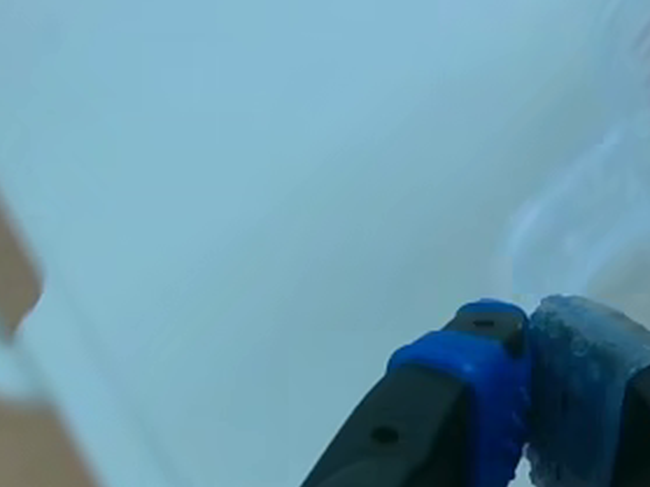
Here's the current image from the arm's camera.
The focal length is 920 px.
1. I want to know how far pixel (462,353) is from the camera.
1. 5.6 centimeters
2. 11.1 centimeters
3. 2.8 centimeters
2
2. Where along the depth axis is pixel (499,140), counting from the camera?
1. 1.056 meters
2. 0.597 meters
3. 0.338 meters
3
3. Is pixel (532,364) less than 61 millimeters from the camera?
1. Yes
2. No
2
